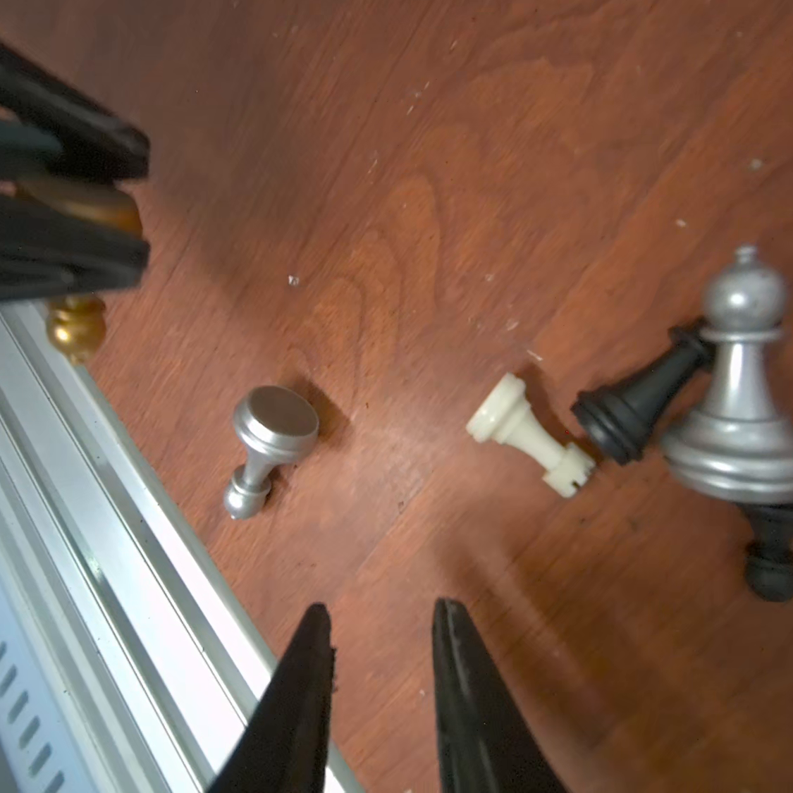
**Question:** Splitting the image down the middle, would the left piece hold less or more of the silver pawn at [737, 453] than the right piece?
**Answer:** less

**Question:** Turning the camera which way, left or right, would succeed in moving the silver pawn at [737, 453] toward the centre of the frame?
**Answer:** right

